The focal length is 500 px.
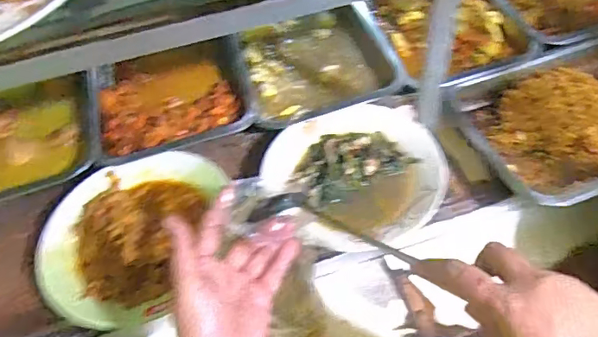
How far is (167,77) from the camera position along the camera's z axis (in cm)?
71.2

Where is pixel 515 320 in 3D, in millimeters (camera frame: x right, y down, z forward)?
(125, 87, 284)

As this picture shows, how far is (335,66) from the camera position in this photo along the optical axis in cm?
69.0

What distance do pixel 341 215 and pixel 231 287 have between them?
0.170 m

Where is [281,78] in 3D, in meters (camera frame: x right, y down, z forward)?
(-0.023, -0.126, 0.682)

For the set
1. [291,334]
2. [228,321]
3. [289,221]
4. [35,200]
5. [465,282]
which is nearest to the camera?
[465,282]

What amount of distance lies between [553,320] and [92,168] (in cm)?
49.9

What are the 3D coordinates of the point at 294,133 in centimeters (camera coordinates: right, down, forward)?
(-0.5, -4.3, 59.4)

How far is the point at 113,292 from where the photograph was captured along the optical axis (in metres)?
0.521

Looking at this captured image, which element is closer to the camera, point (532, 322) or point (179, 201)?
point (532, 322)

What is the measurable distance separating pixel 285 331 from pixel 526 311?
28.3 centimetres

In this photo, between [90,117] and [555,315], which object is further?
[90,117]

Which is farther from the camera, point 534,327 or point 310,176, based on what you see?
point 310,176

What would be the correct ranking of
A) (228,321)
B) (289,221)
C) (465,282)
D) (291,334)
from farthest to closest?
(291,334) → (289,221) → (228,321) → (465,282)

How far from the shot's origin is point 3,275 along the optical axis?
56.0cm

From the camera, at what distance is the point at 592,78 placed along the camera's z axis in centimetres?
61.8

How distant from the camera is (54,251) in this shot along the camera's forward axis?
1.746 feet

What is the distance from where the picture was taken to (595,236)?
21.63 inches

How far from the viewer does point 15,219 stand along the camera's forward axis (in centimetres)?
57.0

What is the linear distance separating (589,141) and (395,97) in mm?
243

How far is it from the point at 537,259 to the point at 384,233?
195mm

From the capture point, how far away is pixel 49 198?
605mm

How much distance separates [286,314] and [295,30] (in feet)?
1.413
